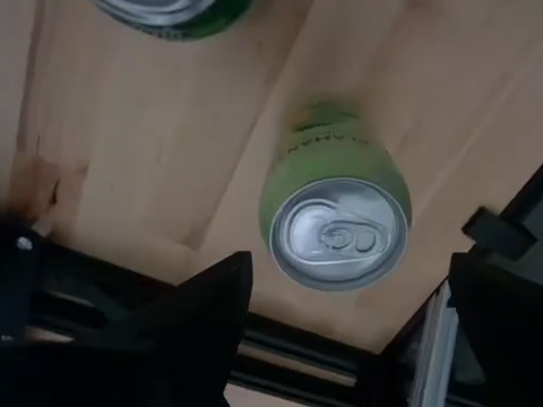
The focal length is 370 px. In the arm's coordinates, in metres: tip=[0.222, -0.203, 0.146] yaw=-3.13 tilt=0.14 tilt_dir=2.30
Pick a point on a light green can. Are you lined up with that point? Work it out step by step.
Light green can: at (334, 199)
Going straight down, the gripper lands at: (340, 222)
Gap right in the picture ≈ -0.003 m
Gap up in the picture ≈ 0.009 m
Picture right, in the arm's axes = (cos(yaw), sin(yaw)) = (cos(-3.13), sin(-3.13)) = (-1.000, -0.012)
Picture up, in the arm's axes = (-sin(yaw), cos(yaw)) = (0.012, -1.000)
Move = gap right × picture right + gap up × picture up = -0.003 × (-1.000, -0.012) + 0.009 × (0.012, -1.000) = (0.003, -0.009) m
New position = tip + move = (0.222, -0.203) + (0.003, -0.009) = (0.225, -0.212) m
Length of the move = √(0.003² + (-0.009)²) = 0.009 m
Lined up (within 0.02 m)? 0.009 < 0.02, so yes
